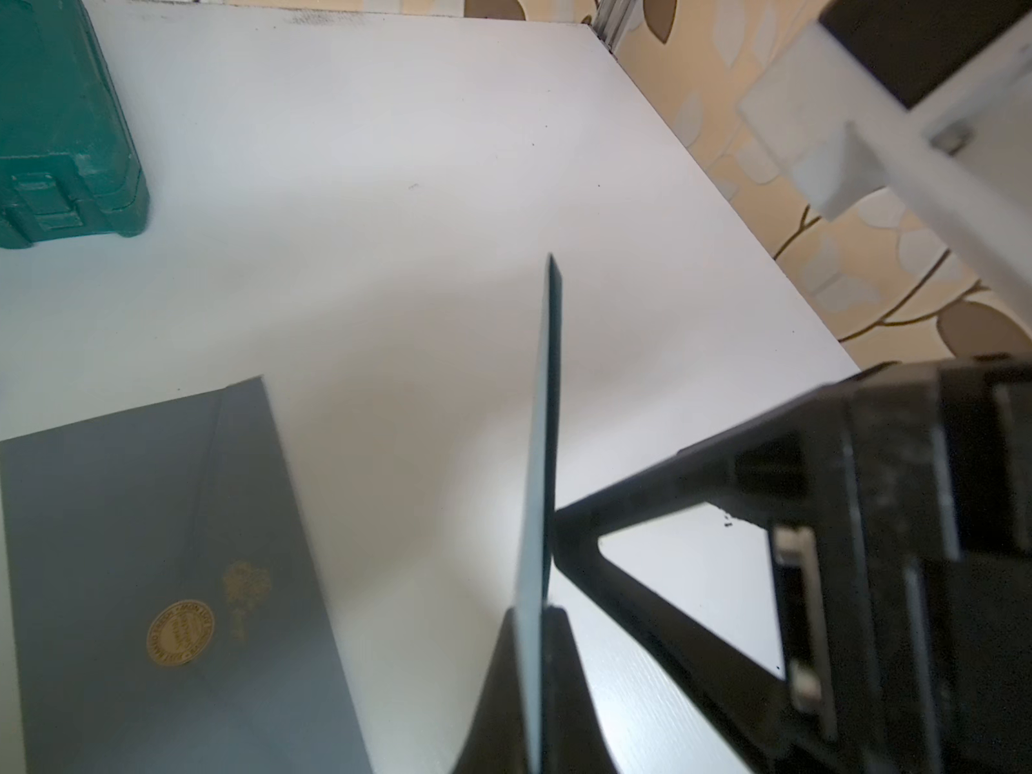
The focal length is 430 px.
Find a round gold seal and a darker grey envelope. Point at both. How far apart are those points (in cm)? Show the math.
Round gold seal: at (183, 627), depth ≈ 19.8 cm
Darker grey envelope: at (153, 517), depth ≈ 21.1 cm
Offset in the image plane ≈ 5.0 cm
Depth offset = 21.1 - 19.8 = 1.3 cm
Distance = sqrt(offset in the image plane^2 + depth offset^2) = sqrt(5.0^2 + 1.3^2) = 5.2 cm
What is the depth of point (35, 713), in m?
0.173
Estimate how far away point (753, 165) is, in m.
0.568
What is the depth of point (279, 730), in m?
0.195
